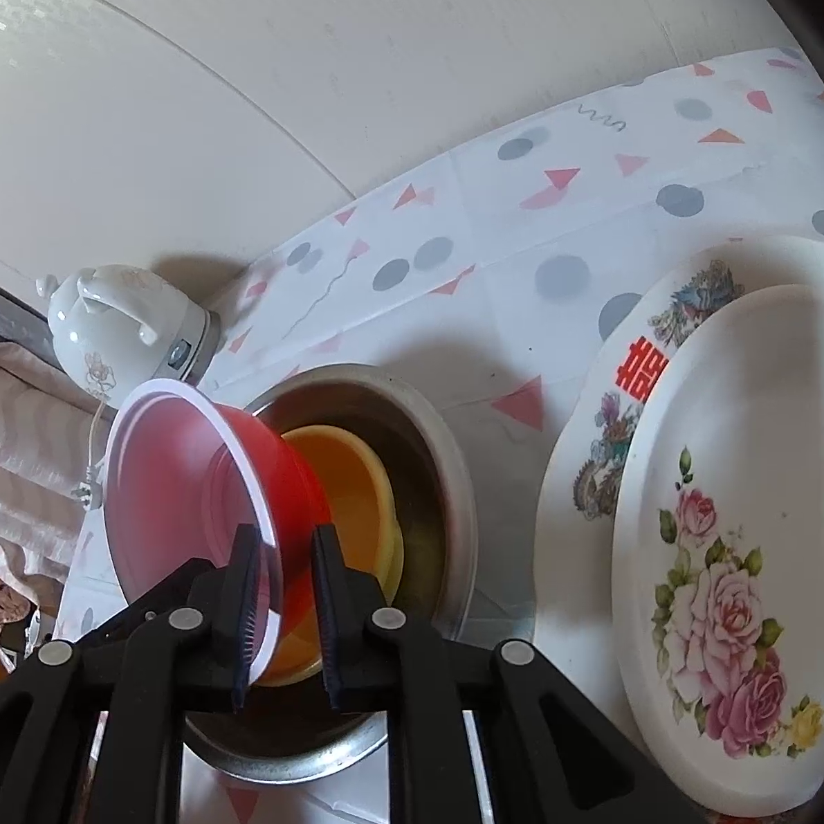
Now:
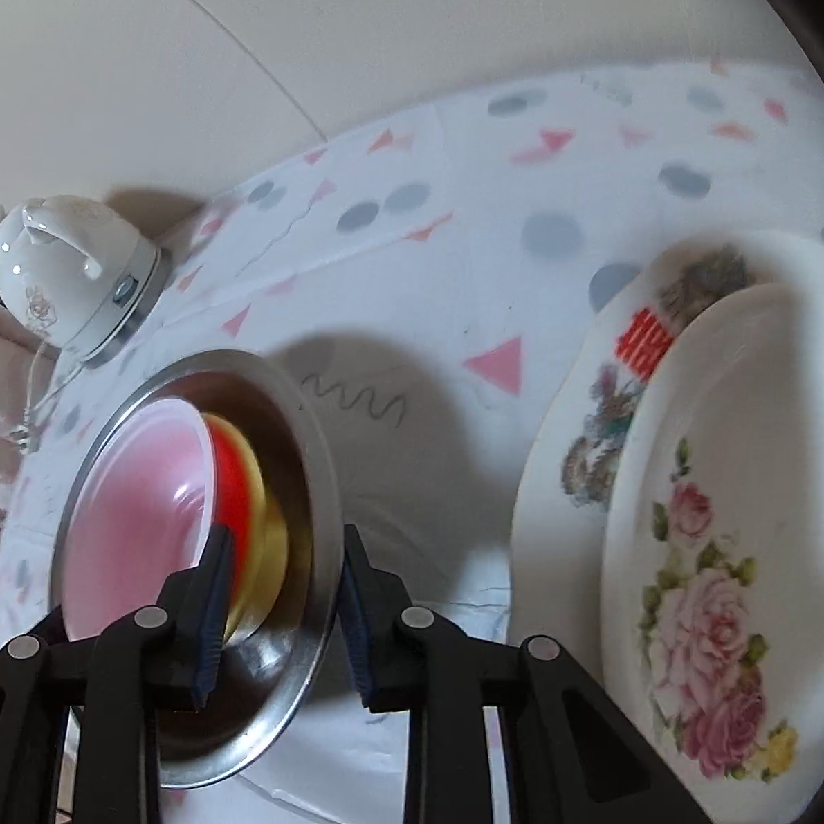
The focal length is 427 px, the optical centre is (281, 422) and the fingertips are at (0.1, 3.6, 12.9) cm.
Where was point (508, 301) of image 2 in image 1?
[528, 343]
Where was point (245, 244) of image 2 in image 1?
[290, 306]
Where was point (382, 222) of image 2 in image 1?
[413, 278]
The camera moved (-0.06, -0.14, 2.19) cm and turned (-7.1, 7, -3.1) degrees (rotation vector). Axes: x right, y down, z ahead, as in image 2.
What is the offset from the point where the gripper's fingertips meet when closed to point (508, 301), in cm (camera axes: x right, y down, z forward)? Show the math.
Same point in image 1: (528, 343)
Lens distortion: too large to triangulate
Depth by eye ≈ 15.5 cm
Right of the camera ≈ 9.4 cm
Down from the camera ≈ -5.0 cm
From the fingertips = (right, down, depth) - fingertips = (9.4, -5.0, 15.5) - (0.1, 3.6, 12.9) = (9.3, -8.6, 2.6) cm
Between the fingers? no
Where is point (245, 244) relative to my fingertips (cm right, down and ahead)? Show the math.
Same point in image 1: (290, 306)
Lens distortion: small
Without the rotation = (290, 306) rotated by (7.1, -7, 3.1) degrees = (245, 245)
Shift in y = 245 - 244 = 1 px, too small to triangulate
Depth by eye ≈ 31.5 cm
Right of the camera ≈ -2.8 cm
Down from the camera ≈ -14.0 cm
From the fingertips = (right, down, depth) - fingertips = (-2.8, -14.0, 31.5) - (0.1, 3.6, 12.9) = (-2.9, -17.6, 18.6) cm
Between the fingers? no
